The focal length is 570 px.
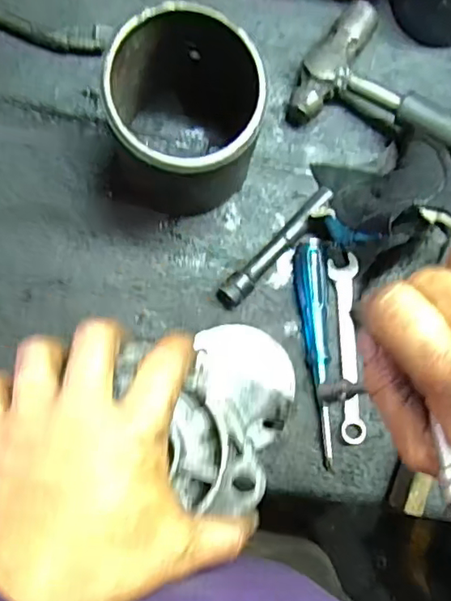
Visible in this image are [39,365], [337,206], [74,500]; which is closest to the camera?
[74,500]

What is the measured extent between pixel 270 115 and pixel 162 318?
20.3 centimetres

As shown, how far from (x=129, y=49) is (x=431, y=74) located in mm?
284

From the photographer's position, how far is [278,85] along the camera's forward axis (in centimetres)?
54.0

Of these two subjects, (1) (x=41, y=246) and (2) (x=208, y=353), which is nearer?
(2) (x=208, y=353)

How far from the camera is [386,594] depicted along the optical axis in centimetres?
122.2

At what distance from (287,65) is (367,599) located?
3.838ft

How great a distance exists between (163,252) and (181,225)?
0.029m

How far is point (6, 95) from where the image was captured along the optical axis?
0.524m

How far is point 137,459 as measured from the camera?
24.5 cm

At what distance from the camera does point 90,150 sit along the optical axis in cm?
52.1

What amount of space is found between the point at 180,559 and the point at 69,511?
2.37 inches

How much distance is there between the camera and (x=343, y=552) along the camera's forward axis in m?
1.285

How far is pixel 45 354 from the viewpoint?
0.281 metres

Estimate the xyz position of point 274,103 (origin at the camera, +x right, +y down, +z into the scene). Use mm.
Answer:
(44, -171, 536)

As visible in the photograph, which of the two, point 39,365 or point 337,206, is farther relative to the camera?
point 337,206

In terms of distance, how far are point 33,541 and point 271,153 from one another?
397 mm

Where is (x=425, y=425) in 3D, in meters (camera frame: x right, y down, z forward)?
(0.084, 0.053, 0.233)

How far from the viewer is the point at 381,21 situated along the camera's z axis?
1.794 feet

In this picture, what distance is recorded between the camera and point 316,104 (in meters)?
0.508

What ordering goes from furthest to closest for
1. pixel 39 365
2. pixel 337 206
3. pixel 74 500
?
pixel 337 206
pixel 39 365
pixel 74 500

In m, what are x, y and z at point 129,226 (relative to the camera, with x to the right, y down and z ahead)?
(-0.083, -0.062, 0.517)

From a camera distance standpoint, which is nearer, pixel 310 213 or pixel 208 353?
pixel 208 353
